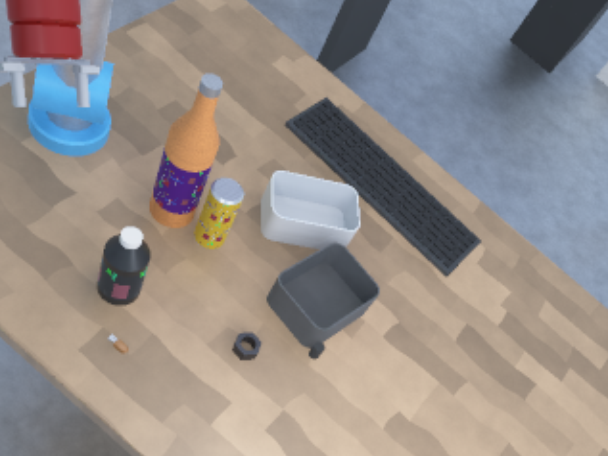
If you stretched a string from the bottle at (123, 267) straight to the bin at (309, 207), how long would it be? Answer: ~0.43 metres
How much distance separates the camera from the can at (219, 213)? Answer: ~1.20 metres
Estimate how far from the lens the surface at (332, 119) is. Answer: ~1.54 metres
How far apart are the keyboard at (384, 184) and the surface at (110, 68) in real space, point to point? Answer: ~0.55 metres
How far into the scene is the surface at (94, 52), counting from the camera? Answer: ~1.17 metres
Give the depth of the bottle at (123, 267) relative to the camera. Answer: ~1.08 metres
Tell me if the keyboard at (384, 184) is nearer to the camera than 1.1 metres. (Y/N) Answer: N
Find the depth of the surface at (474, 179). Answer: ~2.63 metres
